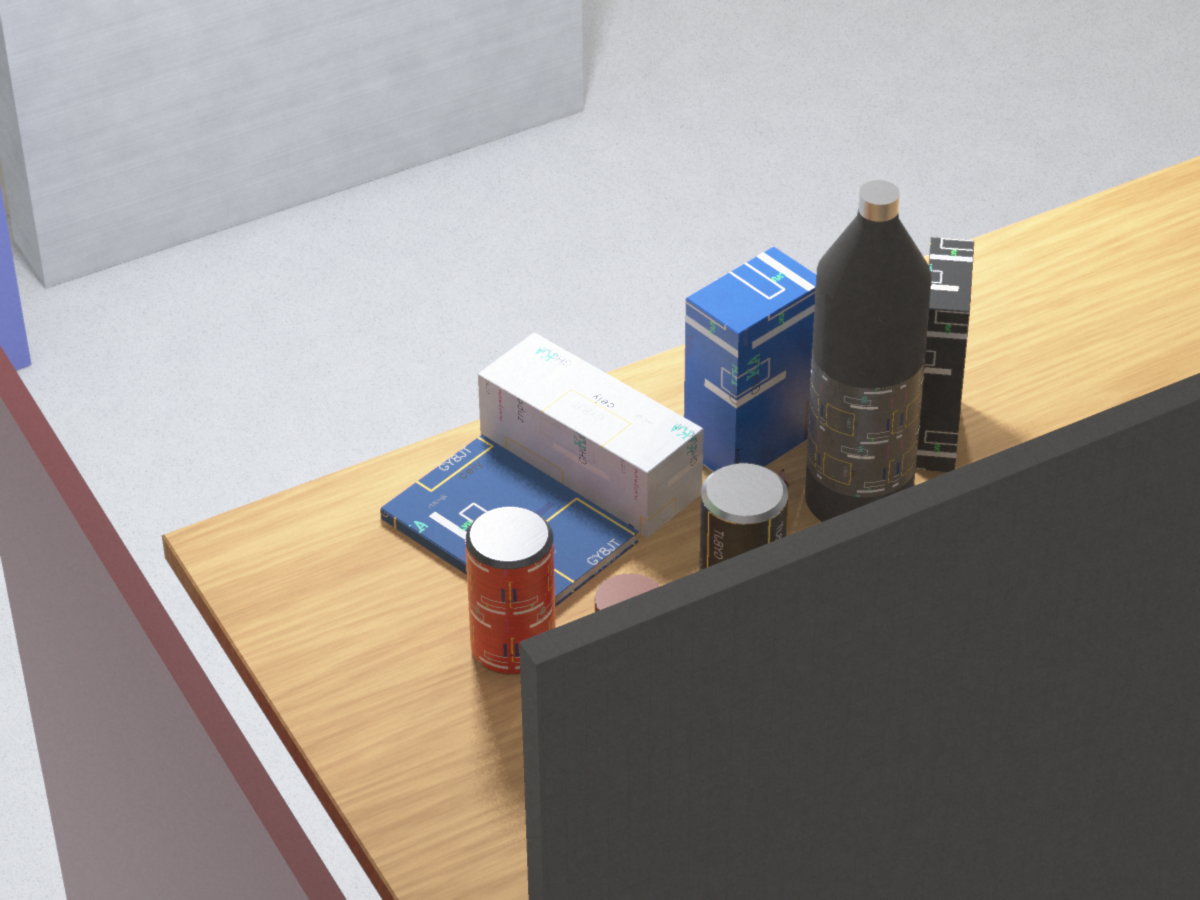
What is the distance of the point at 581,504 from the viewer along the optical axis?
248.8 cm

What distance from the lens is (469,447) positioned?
2.539 metres

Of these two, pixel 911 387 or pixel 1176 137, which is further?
pixel 1176 137

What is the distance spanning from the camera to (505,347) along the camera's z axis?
399.1 cm

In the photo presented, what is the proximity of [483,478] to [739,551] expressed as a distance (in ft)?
0.888

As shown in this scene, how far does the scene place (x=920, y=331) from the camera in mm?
2360

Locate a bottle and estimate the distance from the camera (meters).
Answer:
(867, 359), 2.354 meters

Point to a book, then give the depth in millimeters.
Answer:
(502, 484), 2506 millimeters

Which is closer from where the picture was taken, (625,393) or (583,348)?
(625,393)

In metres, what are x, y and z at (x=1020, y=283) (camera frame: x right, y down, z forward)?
(0.369, -0.146, 2.710)

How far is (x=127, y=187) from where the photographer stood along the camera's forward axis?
13.281 ft

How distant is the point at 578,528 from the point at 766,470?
0.189 meters

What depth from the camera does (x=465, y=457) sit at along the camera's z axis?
8.302ft

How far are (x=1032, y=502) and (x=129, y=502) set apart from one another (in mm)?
2106

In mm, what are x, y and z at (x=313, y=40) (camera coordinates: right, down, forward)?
(-376, -538, 4053)

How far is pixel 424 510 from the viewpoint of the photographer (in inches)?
97.80

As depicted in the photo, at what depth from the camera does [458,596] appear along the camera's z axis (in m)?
2.429

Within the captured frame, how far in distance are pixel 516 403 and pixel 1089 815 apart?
2.083 ft

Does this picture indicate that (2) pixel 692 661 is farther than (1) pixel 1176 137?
No
